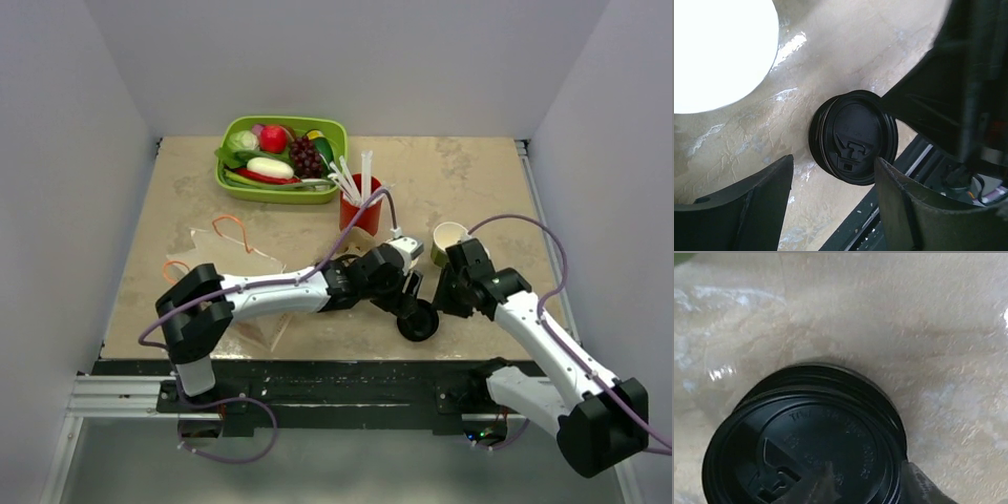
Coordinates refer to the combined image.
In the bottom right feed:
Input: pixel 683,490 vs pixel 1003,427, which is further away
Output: pixel 683,490
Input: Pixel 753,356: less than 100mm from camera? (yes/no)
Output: No
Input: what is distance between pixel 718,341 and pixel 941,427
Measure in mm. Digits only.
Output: 131
